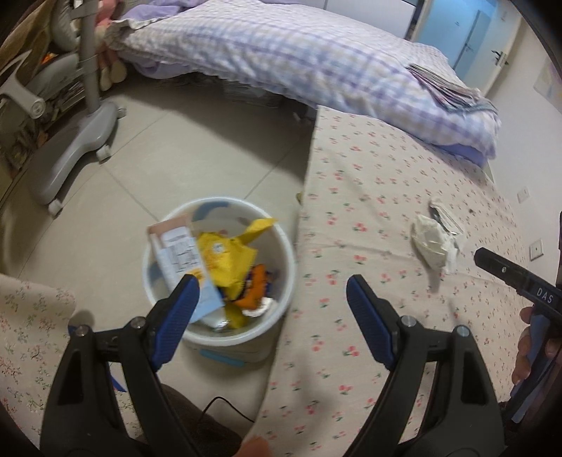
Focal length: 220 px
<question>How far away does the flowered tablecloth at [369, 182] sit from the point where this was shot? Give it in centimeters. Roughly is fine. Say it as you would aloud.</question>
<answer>thirty centimetres</answer>
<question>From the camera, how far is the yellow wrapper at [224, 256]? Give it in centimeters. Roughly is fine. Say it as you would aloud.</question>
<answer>twenty-seven centimetres</answer>
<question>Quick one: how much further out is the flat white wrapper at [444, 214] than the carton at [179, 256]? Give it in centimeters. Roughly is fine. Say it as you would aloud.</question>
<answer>five centimetres</answer>
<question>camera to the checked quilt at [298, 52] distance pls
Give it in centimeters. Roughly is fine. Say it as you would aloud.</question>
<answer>forty-three centimetres</answer>
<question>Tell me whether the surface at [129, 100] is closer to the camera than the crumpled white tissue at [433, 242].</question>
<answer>no</answer>
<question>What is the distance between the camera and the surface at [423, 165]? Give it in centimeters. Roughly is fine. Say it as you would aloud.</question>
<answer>thirty-five centimetres</answer>
